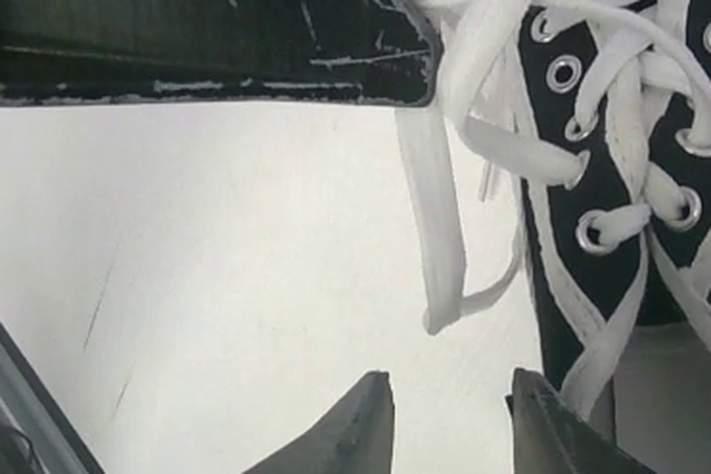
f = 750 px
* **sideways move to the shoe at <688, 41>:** 50 millimeters right
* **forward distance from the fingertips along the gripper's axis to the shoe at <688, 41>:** 62 millimeters
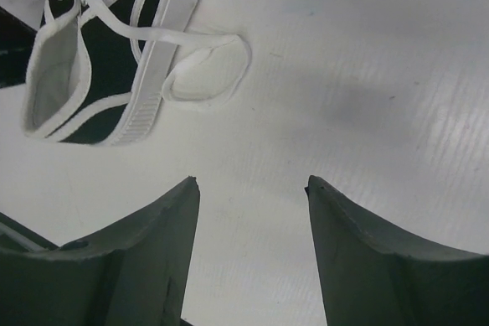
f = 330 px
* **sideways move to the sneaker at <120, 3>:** 89 millimeters left
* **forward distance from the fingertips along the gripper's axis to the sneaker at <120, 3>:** 128 millimeters
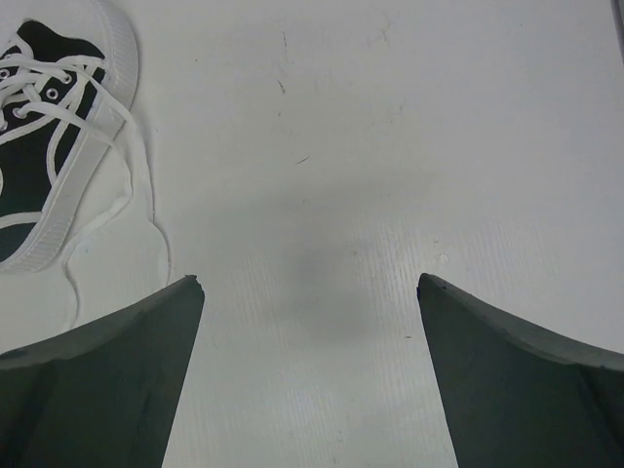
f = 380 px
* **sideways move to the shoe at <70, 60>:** 189 millimeters left
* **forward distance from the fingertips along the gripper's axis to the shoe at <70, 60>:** 214 millimeters
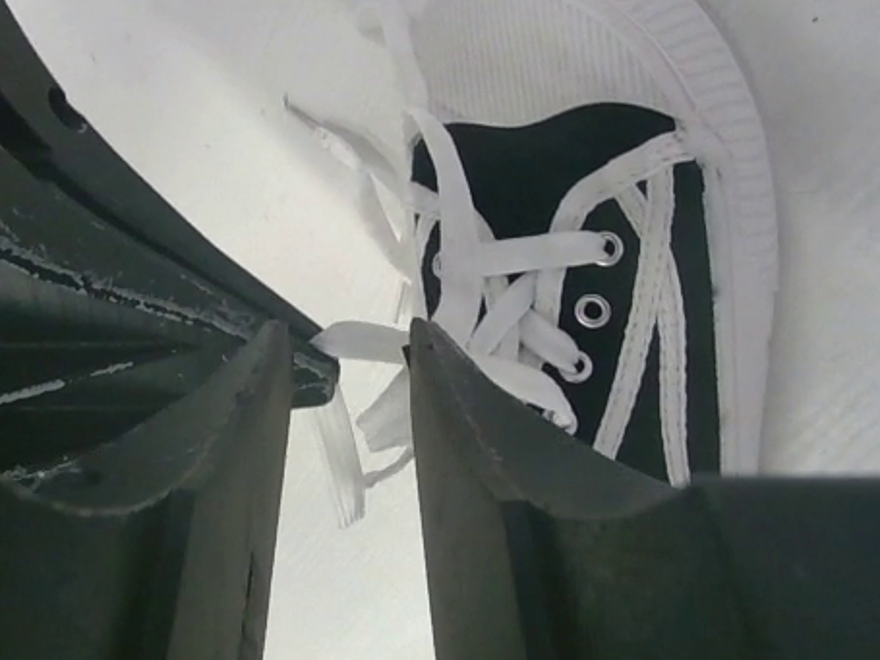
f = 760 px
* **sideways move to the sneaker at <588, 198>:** 59 millimeters right
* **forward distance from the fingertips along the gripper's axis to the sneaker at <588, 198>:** 46 millimeters
